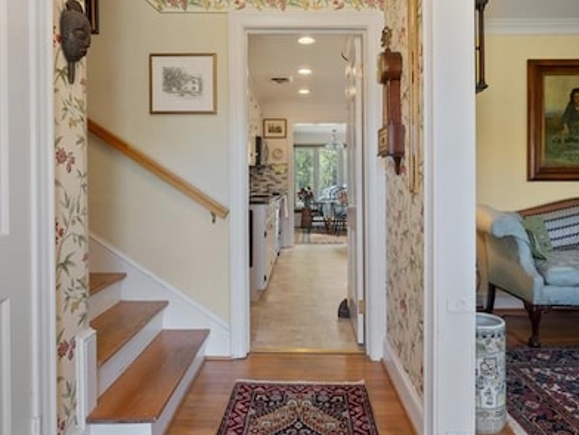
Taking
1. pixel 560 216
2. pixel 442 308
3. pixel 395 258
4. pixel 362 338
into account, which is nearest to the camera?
pixel 442 308

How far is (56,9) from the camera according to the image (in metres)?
1.50

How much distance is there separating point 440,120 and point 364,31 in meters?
1.33

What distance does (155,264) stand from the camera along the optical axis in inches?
111

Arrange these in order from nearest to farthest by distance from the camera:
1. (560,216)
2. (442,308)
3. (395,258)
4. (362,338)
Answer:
(442,308), (395,258), (362,338), (560,216)

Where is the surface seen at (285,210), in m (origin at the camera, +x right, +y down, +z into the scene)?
(-0.05, -0.13, 7.47)

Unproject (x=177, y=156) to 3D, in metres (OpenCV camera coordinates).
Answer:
(-0.70, -0.39, 2.77)

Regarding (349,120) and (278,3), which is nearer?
(278,3)

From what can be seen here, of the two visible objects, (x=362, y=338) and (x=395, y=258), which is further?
(x=362, y=338)

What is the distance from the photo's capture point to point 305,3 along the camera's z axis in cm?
264

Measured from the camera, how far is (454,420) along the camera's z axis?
1712 millimetres

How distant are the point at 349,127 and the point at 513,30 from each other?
1.68 metres

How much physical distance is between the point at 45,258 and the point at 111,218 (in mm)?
1366

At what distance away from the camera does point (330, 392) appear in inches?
91.7

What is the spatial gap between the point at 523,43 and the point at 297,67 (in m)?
2.56

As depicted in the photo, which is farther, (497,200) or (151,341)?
(497,200)

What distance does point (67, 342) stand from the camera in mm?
1640

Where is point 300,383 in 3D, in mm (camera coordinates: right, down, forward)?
(64, 876, 2429)

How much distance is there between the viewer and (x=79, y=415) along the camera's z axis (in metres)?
1.73

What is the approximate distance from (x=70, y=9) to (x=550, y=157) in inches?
145

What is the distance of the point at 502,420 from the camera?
1987 mm

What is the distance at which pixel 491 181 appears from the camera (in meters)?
3.71

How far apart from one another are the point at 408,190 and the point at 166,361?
4.91 feet
